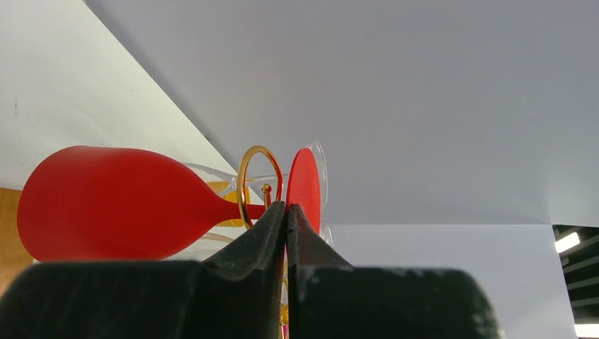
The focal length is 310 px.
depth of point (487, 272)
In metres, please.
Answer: roughly 1.022 meters
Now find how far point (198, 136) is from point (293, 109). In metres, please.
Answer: roughly 0.232 meters
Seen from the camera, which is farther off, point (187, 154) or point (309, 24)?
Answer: point (187, 154)
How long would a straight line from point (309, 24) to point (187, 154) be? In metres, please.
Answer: roughly 0.371 meters
